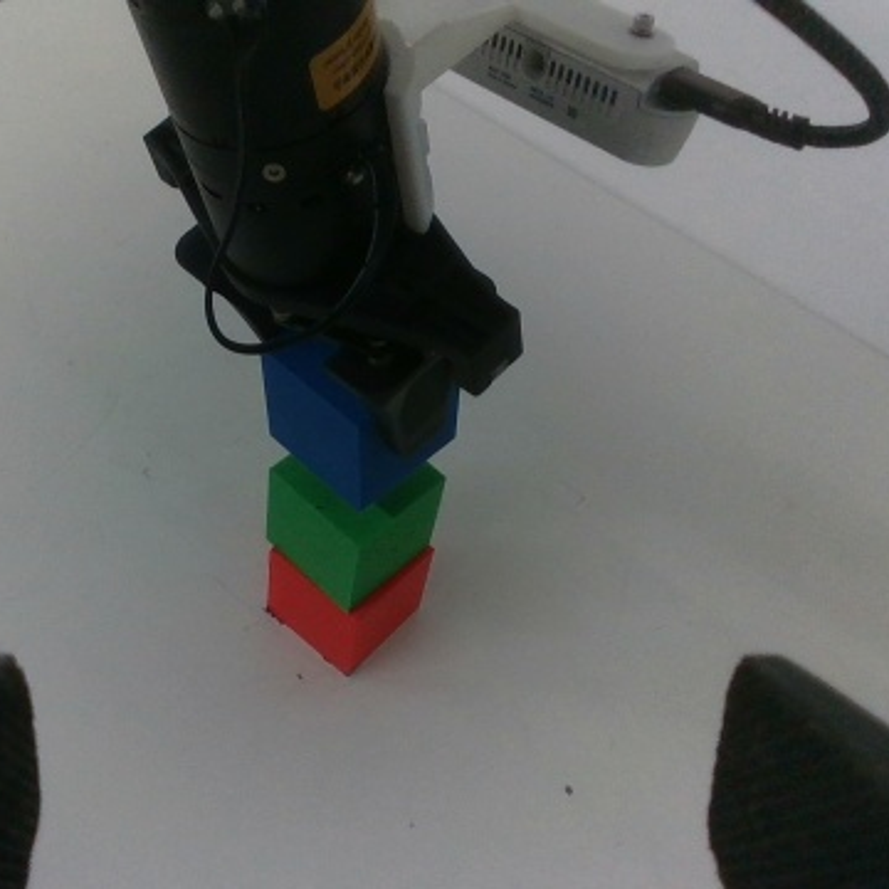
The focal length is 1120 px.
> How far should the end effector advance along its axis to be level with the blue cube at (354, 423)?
Looks like 25cm.
